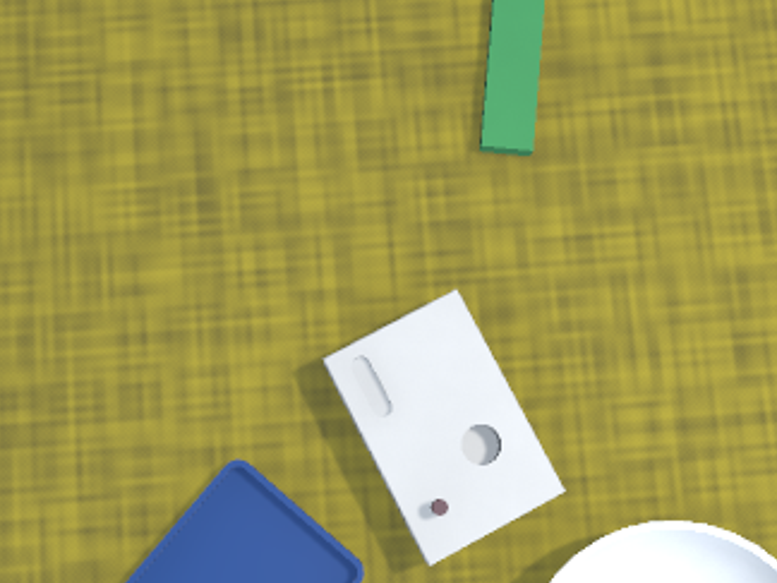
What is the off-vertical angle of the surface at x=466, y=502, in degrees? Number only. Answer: 90
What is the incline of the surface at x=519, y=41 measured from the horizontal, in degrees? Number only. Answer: 0
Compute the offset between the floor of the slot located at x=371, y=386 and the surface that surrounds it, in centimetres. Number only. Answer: 0.3
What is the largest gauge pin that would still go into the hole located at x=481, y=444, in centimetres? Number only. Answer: 1.6
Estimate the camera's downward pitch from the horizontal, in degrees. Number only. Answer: 82
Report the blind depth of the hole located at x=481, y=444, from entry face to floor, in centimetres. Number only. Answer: 1.2
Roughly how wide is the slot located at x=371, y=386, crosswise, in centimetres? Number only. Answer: 0.8
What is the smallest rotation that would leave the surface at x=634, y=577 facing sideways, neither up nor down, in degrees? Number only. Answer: 52
